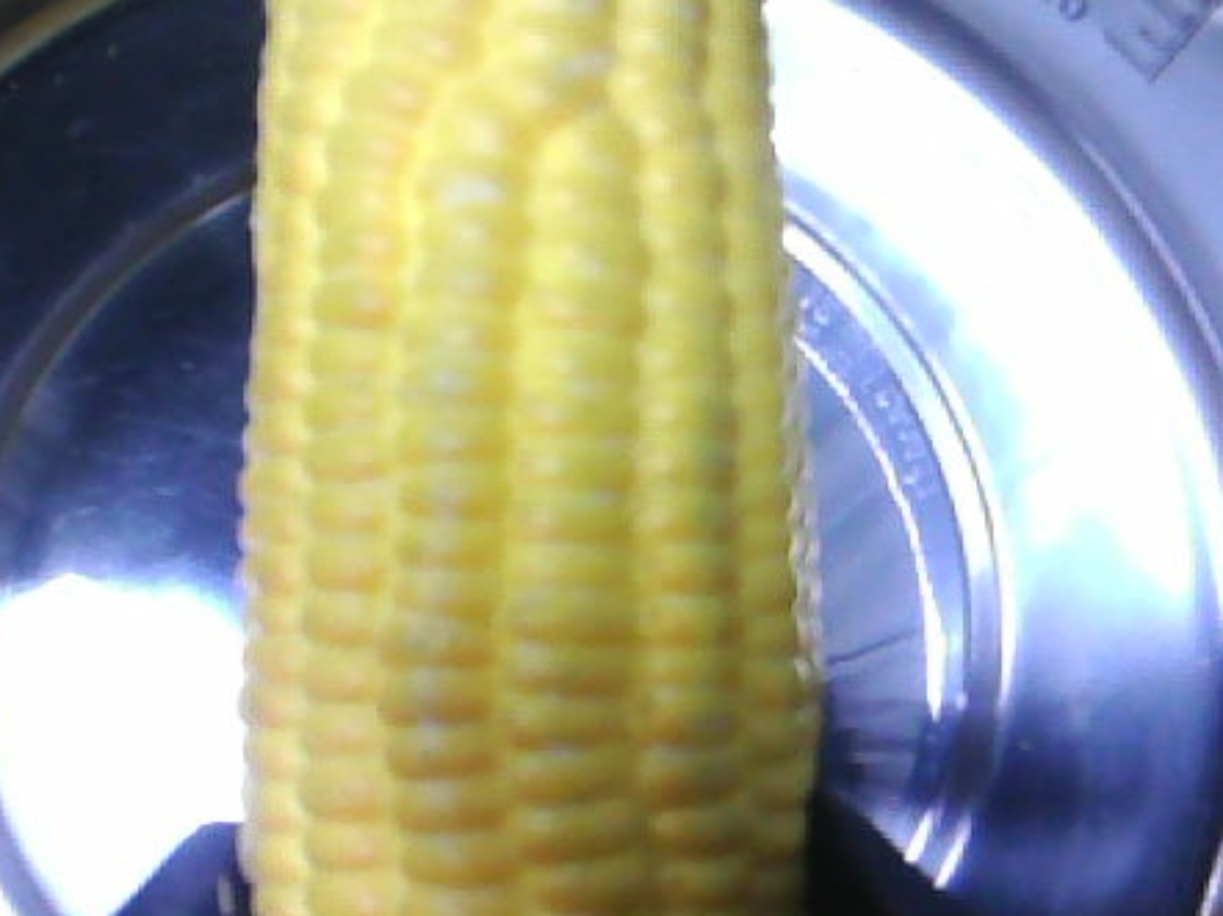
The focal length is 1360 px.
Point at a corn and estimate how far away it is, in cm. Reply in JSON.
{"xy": [535, 704], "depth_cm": 8.8}
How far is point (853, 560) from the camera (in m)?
0.165
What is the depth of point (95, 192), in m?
0.170
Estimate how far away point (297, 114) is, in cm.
9.7
